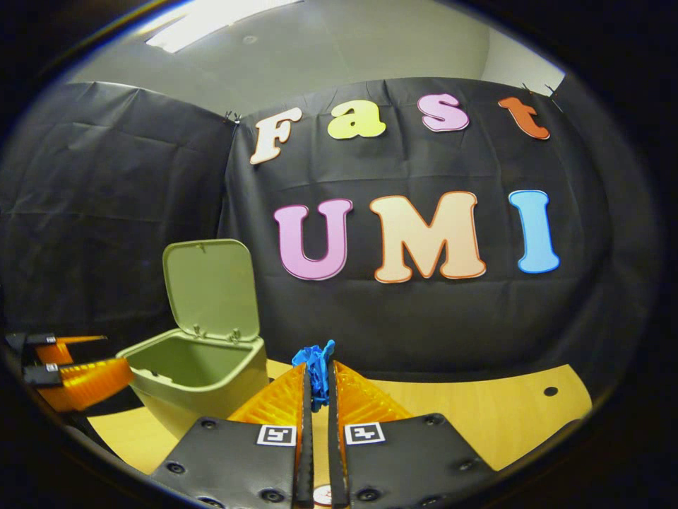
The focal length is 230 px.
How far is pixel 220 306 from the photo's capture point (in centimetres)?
36.2

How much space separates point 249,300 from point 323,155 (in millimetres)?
820

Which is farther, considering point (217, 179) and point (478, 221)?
point (217, 179)

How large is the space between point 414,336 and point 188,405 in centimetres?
71.9

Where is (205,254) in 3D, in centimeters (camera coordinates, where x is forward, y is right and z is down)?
(35.2, -22.5, -0.6)

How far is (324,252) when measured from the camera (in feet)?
2.90

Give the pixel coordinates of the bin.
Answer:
(200,375)

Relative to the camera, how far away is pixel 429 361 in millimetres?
700

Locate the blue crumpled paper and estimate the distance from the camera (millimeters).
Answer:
[313, 362], 123 millimeters

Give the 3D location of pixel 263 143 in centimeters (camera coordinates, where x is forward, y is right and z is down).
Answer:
(110.0, -39.0, -70.0)

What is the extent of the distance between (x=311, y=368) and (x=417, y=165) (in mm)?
855

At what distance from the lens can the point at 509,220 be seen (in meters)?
0.62

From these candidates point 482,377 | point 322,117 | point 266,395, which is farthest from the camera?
point 322,117

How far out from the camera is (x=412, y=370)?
0.72 meters

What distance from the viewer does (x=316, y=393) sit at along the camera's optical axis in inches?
3.90

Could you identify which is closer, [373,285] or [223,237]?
[373,285]

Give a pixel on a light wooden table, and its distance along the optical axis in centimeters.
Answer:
(476, 417), 35.4 centimeters

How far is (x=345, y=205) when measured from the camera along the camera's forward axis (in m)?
0.87

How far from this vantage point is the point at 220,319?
0.36 metres

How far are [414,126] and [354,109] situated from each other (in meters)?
0.31
